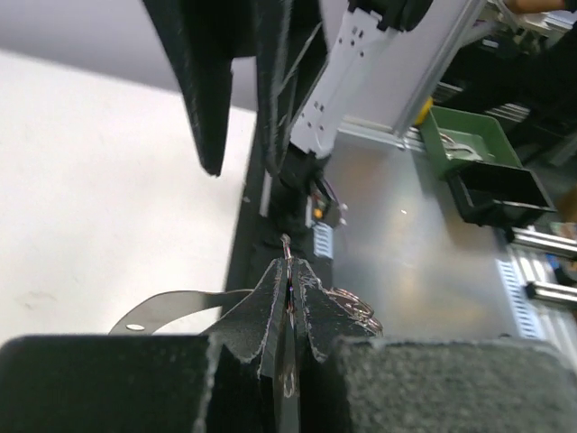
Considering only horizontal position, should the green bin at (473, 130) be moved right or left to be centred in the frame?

left

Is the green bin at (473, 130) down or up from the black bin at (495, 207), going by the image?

up

